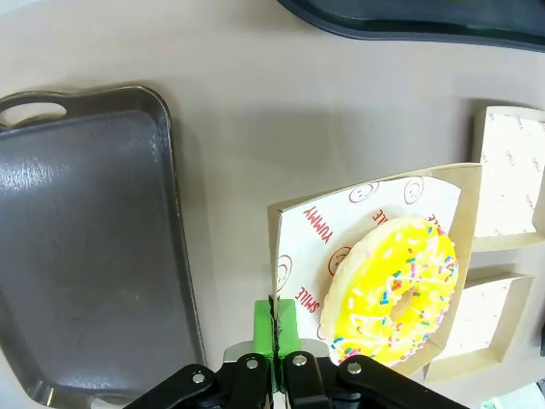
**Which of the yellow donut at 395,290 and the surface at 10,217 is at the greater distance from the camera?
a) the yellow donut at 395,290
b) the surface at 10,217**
b)

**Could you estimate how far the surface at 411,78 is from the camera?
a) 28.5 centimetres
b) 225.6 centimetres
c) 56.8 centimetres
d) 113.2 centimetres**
a)

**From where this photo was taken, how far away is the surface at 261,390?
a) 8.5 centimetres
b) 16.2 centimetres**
a)

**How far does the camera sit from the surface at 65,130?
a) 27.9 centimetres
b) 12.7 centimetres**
a)

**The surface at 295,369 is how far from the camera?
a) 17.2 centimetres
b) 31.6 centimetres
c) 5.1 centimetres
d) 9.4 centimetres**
d)

